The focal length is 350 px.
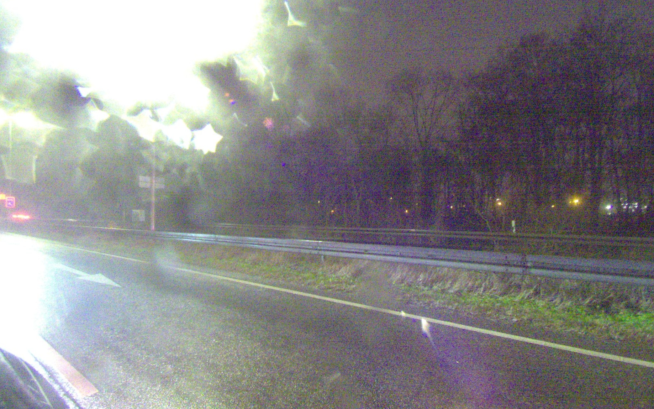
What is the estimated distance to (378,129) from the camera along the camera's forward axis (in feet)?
82.6

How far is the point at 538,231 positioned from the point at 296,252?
45.5ft

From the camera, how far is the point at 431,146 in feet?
138

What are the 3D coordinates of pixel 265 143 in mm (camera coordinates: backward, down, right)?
(-47476, -8018, -8190)

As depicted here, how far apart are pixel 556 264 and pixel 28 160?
140 ft

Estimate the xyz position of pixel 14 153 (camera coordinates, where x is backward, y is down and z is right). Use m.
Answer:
(-32.43, -4.65, -29.34)

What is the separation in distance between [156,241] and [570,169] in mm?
27617

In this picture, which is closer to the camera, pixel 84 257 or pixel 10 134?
pixel 84 257

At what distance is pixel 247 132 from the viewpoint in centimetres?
3951

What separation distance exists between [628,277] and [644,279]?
0.50 ft

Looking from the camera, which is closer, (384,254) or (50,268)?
(384,254)

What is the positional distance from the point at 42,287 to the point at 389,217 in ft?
59.0

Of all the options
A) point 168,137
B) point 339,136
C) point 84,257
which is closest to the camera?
point 84,257

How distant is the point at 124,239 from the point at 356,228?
1372cm

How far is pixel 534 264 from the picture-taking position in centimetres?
522

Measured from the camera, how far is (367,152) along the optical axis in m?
24.6

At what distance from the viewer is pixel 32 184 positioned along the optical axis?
33528mm

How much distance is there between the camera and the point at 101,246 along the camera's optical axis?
14394 millimetres

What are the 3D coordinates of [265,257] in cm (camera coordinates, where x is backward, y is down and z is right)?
(-889, 129, -154)

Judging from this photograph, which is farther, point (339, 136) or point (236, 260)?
point (339, 136)

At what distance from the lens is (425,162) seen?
139 feet

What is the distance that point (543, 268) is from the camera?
5.13 m

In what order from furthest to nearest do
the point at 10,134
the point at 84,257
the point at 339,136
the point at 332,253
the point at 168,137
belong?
the point at 168,137, the point at 10,134, the point at 339,136, the point at 84,257, the point at 332,253
